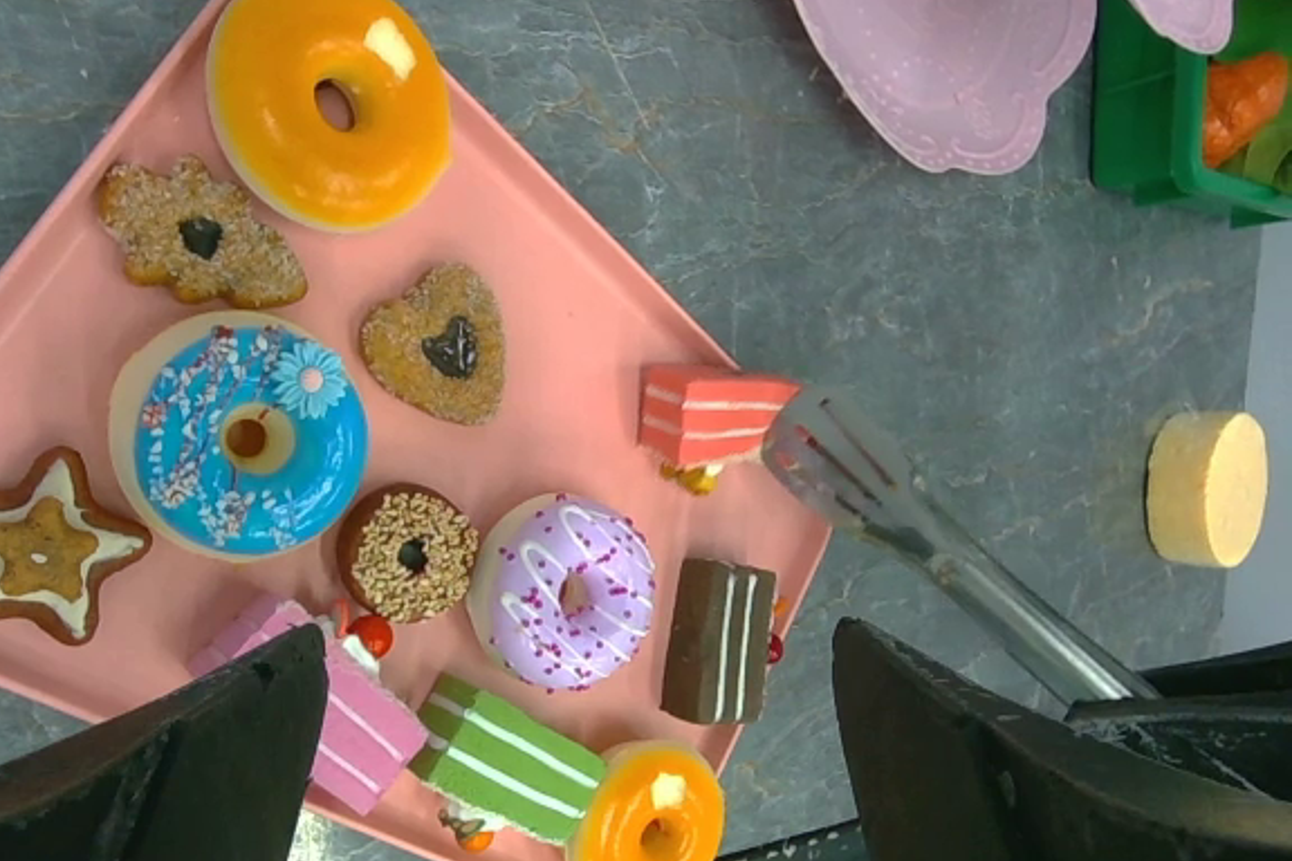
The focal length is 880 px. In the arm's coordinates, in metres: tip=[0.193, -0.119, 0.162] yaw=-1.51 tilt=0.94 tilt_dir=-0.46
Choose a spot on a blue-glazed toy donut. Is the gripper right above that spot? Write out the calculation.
Blue-glazed toy donut: pixel (238, 415)
Where the gripper would land: (304, 559)
Error right in the picture ≈ -0.022 m
Error up in the picture ≈ 0.043 m
Picture right, in the arm's axes = (cos(yaw), sin(yaw)) = (cos(-1.51), sin(-1.51)) = (0.061, -0.998)
Picture up, in the arm's axes = (-sin(yaw), cos(yaw)) = (0.998, 0.061)
Move = error right × picture right + error up × picture up = -0.022 × (0.061, -0.998) + 0.043 × (0.998, 0.061) = (0.042, 0.025) m
Goal = tip + move = (0.193, -0.119) + (0.042, 0.025) = (0.235, -0.094) m
Distance to move = √(0.042² + 0.025²) = 0.049 m
Lined up (within 0.02 m)? 0.049 ≥ 0.02, so no
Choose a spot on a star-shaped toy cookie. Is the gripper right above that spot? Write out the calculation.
Star-shaped toy cookie: pixel (39, 548)
Where the gripper would land: (304, 559)
Error right in the picture ≈ -0.072 m
Error up in the picture ≈ 0.009 m
Picture right, in the arm's axes = (cos(yaw), sin(yaw)) = (cos(-1.51), sin(-1.51)) = (0.061, -0.998)
Picture up, in the arm's axes = (-sin(yaw), cos(yaw)) = (0.998, 0.061)
Move = error right × picture right + error up × picture up = -0.072 × (0.061, -0.998) + 0.009 × (0.998, 0.061) = (0.005, 0.072) m
Goal = tip + move = (0.193, -0.119) + (0.005, 0.072) = (0.198, -0.047) m
Distance to move = √(0.005² + 0.072²) = 0.072 m
Lined up (within 0.02 m)? 0.072 ≥ 0.02, so no
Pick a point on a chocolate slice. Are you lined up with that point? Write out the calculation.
Chocolate slice: pixel (716, 662)
Where the gripper would land: (304, 559)
Error right in the picture ≈ 0.155 m
Error up in the picture ≈ -0.051 m
Picture right, in the arm's axes = (cos(yaw), sin(yaw)) = (cos(-1.51), sin(-1.51)) = (0.061, -0.998)
Picture up, in the arm's axes = (-sin(yaw), cos(yaw)) = (0.998, 0.061)
Move = error right × picture right + error up × picture up = 0.155 × (0.061, -0.998) + (-0.051) × (0.998, 0.061) = (-0.041, -0.158) m
Goal = tip + move = (0.193, -0.119) + (-0.041, -0.158) = (0.152, -0.277) m
Distance to move = √((-0.041)² + (-0.158)²) = 0.163 m
Lined up (within 0.02 m)? 0.163 ≥ 0.02, so no
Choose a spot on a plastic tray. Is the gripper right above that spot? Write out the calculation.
Plastic tray: pixel (19, 382)
Where the gripper would land: (304, 559)
Error right in the picture ≈ -0.074 m
Error up in the picture ≈ 0.052 m
Picture right, in the arm's axes = (cos(yaw), sin(yaw)) = (cos(-1.51), sin(-1.51)) = (0.061, -0.998)
Picture up, in the arm's axes = (-sin(yaw), cos(yaw)) = (0.998, 0.061)
Move = error right × picture right + error up × picture up = -0.074 × (0.061, -0.998) + 0.052 × (0.998, 0.061) = (0.047, 0.077) m
Goal = tip + move = (0.193, -0.119) + (0.047, 0.077) = (0.240, -0.042) m
Distance to move = √(0.047² + 0.077²) = 0.090 m
Lined up (within 0.02 m)? 0.090 ≥ 0.02, so no
